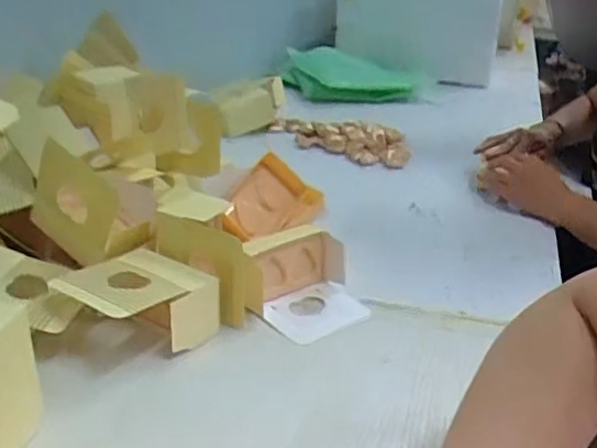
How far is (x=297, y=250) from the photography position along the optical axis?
665mm

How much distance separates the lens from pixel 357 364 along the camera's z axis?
56.1 cm

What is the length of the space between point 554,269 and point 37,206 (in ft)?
1.873

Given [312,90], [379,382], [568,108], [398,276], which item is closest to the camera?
[379,382]

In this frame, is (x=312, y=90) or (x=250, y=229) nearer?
(x=250, y=229)

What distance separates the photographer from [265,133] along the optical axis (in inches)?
46.61

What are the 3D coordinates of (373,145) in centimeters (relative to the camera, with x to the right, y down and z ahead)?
(13.6, -14.1, 115.6)

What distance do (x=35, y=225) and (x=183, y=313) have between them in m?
0.214

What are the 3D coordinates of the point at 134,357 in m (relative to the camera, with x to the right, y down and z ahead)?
(-0.142, 0.116, 0.571)

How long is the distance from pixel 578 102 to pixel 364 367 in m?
0.797

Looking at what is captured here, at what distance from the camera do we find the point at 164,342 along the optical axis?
0.592 meters

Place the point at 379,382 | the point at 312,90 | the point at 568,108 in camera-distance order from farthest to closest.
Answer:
the point at 312,90
the point at 568,108
the point at 379,382

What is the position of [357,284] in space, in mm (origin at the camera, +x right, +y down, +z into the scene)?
(65, 67, 701)

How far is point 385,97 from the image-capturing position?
5.122 feet

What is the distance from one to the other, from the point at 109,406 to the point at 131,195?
228 mm

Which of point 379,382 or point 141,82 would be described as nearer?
point 379,382

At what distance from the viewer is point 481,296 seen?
0.702m

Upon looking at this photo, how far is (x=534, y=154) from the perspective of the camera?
968 millimetres

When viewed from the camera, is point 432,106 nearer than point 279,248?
No

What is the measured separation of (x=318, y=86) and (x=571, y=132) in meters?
0.656

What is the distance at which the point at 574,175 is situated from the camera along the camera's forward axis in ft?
3.356

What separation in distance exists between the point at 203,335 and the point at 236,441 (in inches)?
4.91

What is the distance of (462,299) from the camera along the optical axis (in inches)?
27.50
